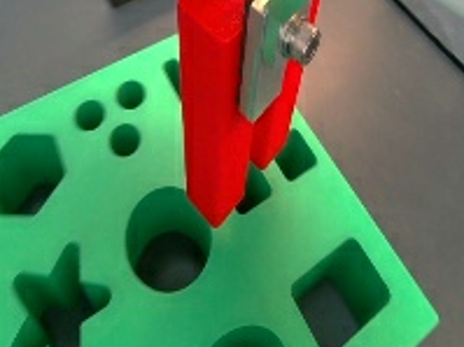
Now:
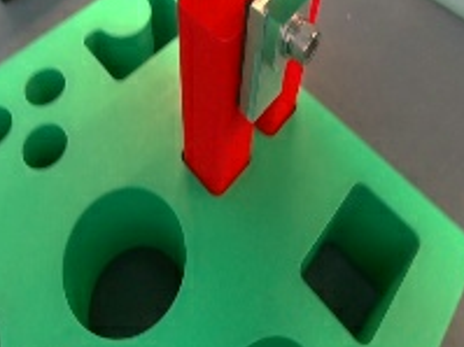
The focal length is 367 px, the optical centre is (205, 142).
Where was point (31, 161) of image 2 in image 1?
[114, 149]
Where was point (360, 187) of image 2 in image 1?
[353, 241]
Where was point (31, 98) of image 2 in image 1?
[120, 101]
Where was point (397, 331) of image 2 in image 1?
out of view
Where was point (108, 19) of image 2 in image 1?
hidden
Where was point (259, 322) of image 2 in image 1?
[253, 313]
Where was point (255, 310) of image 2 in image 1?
[252, 304]
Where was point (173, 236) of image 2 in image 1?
[205, 233]
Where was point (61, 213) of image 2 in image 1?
[130, 192]
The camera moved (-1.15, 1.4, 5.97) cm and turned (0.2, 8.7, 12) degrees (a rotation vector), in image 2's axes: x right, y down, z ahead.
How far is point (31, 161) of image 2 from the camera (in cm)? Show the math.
Match in image 1: (114, 149)
Lens distortion: small
Without the rotation = (114, 149) rotated by (-0.2, -8.7, -12) degrees = (56, 176)
Shift in x = 56 − 31 = 25 px
Pixels from centre = 56 − 205 = -149 px
Depth = (focal length × move right − pixels from centre × move ahead) / shift = (367 × (-1.15) − (-149) × 5.97) / 25 = (-422.05 − (-889.53)) / 25 = 467.48 / 25 = 18.7 cm
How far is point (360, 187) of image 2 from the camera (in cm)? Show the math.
Match in image 1: (353, 241)
Lens distortion: small, but non-square pixels can throw off triangulation
Estimated depth ≈ 18.4 cm
